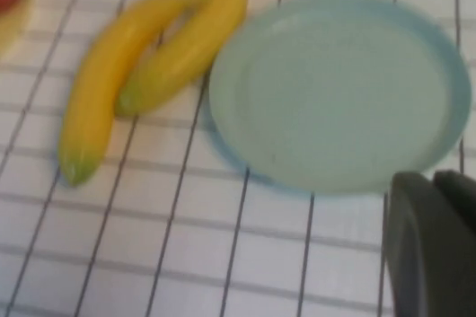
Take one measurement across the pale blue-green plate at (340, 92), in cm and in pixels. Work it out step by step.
Physical size ≈ 18.4 cm
Edge pixels: (210, 94), (471, 94)
Size in the image = 471 - 210 = 261 px
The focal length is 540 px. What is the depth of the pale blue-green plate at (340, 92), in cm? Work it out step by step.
Depth = focal length · physical size / size in the image = 540 · 18.4 / 261 = 38.1 cm
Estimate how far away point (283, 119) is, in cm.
40.4
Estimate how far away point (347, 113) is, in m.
0.399
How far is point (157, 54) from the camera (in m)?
0.417
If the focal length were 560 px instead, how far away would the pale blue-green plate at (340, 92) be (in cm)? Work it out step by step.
Depth = focal length · physical size / size in the image = 560 · 18.4 / 261 = 39.5 cm
